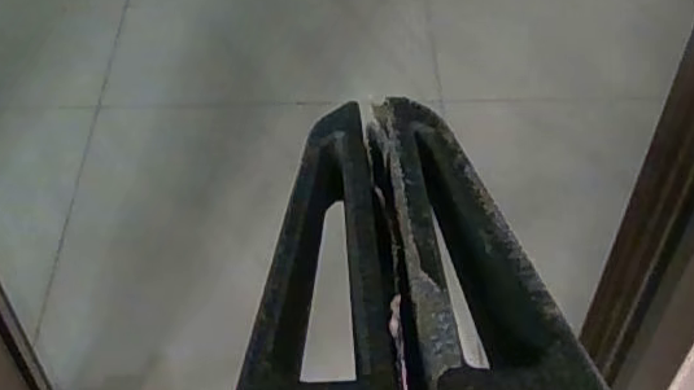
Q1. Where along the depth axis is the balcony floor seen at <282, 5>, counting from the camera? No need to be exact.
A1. approximately 153 cm

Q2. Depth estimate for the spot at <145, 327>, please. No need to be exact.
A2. approximately 111 cm

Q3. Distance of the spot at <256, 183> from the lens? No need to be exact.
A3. approximately 126 cm

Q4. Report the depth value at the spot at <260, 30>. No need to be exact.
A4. approximately 148 cm

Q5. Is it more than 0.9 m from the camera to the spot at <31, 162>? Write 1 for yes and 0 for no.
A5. 1

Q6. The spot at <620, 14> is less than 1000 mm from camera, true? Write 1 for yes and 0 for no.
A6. 0

